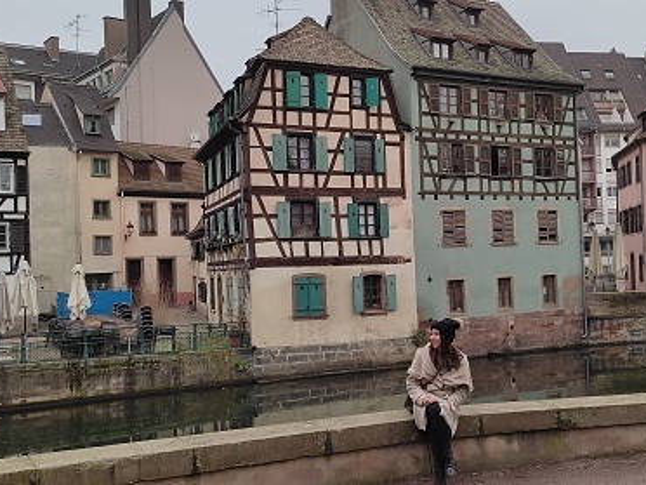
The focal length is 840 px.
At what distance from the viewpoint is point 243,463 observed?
19.5 ft

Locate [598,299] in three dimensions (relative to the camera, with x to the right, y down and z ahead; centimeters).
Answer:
(1024, 214, 3045)

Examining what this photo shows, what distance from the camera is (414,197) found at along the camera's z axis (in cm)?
2785

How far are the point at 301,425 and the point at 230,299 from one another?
72.6ft

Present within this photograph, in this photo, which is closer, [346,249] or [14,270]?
[346,249]

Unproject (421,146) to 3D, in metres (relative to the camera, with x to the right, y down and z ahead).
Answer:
(3.29, -3.21, 27.99)

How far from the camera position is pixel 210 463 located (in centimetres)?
584

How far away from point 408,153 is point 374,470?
2209 centimetres

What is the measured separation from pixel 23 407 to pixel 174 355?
13.1 ft

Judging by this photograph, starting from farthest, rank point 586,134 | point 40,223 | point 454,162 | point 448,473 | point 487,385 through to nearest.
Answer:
point 586,134 → point 40,223 → point 454,162 → point 487,385 → point 448,473

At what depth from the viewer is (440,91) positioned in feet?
93.5

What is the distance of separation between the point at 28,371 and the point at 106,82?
109 ft

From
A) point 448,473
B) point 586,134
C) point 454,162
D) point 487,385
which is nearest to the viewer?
point 448,473

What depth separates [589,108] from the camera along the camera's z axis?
60722 millimetres

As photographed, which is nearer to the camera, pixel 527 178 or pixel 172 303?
pixel 527 178

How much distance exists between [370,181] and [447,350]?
20.5m

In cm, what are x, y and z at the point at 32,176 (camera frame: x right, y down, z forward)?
(-1220, -278, 3669)

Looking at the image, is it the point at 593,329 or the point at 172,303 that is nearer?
the point at 593,329

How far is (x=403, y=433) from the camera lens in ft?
21.1

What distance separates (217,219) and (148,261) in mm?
10491

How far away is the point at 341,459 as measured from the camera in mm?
6249

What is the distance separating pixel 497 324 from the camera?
2876cm

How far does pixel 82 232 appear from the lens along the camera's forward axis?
37.8m
